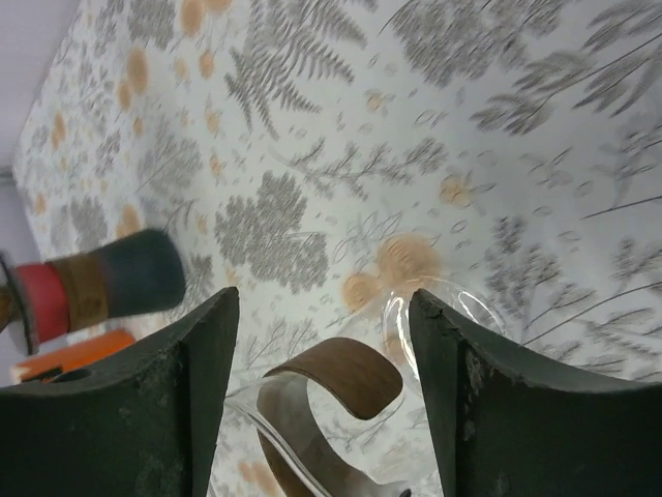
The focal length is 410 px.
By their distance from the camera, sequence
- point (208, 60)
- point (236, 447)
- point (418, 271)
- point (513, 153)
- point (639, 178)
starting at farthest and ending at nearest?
point (236, 447), point (208, 60), point (418, 271), point (513, 153), point (639, 178)

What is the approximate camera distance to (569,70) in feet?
0.523

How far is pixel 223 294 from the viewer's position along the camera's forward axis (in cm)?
13.6

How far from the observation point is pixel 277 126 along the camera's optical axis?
0.902 ft

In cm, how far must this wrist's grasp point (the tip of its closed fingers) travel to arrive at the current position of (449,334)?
5.8

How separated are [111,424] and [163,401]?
0.065 feet

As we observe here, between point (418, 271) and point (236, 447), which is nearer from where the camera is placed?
point (418, 271)

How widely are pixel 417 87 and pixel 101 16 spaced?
0.374 metres

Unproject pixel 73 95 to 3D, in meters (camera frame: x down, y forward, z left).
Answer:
(-0.192, 0.501, 0.319)

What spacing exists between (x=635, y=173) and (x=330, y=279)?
17.5 centimetres

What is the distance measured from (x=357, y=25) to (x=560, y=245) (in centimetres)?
15.3

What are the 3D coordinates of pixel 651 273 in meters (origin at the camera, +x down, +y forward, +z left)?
(0.009, 0.156, -0.126)

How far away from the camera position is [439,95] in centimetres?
19.7

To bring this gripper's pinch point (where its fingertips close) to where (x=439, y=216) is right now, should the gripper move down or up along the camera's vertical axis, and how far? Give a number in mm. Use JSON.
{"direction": "up", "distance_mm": 35}

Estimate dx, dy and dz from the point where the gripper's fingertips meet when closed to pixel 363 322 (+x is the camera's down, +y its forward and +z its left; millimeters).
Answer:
(29, 113, -24)

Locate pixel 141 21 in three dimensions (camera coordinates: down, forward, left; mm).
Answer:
(-205, 359, 168)

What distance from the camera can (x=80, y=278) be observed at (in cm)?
35.0

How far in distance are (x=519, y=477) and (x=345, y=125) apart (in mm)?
203

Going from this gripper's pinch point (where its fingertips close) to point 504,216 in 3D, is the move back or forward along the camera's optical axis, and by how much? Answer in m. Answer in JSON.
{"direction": "forward", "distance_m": 0.039}

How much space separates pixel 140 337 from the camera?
0.535 metres

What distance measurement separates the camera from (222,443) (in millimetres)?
439

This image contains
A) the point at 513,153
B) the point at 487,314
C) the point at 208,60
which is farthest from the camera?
the point at 208,60

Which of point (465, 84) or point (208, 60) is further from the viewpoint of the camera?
point (208, 60)

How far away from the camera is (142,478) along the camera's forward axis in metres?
0.074

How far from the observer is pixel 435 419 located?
11.6 cm

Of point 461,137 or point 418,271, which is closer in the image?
point 461,137

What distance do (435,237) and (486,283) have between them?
3.4 cm
